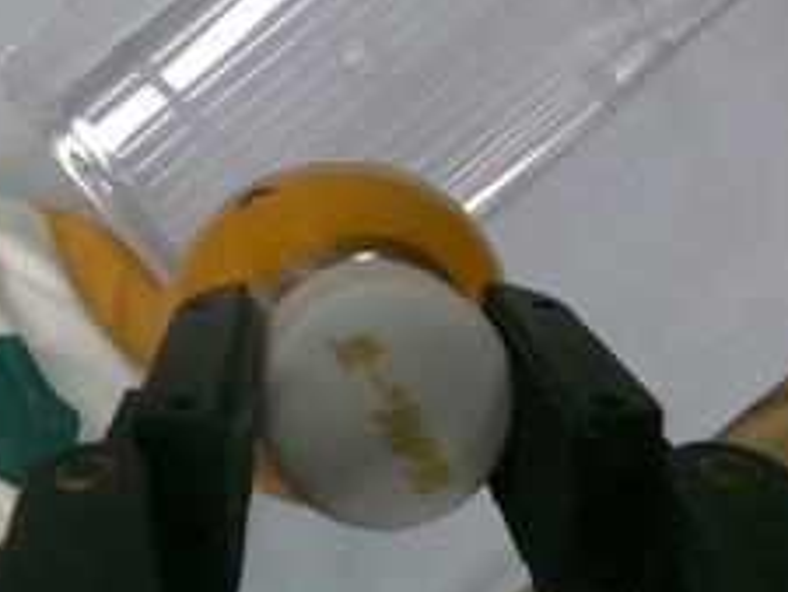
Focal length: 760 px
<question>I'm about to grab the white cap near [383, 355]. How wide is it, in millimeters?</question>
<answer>29 millimeters</answer>
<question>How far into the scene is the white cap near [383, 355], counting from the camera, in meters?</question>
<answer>0.088 meters</answer>
